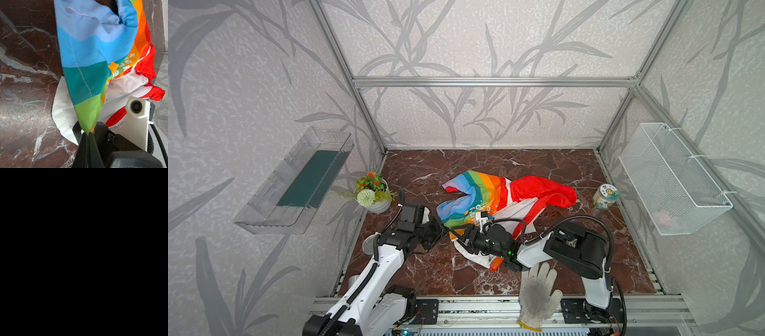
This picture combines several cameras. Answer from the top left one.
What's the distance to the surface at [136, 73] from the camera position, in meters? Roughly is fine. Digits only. 0.35
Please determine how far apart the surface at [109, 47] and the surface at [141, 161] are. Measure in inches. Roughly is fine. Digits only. 7
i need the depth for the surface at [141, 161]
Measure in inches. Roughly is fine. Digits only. 4
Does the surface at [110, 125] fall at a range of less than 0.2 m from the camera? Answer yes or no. No
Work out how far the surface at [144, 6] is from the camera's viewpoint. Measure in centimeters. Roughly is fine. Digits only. 32
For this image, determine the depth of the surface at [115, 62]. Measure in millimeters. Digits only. 201
